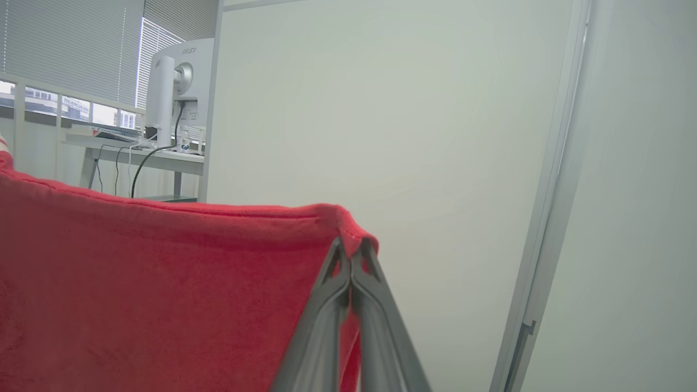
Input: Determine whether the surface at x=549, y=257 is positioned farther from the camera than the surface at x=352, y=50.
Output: Nope.
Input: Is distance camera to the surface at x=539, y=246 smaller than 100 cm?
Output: Yep.
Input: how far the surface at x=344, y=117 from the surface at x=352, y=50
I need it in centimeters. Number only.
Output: 17.3
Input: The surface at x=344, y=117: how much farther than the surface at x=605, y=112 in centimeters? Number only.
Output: 20.1
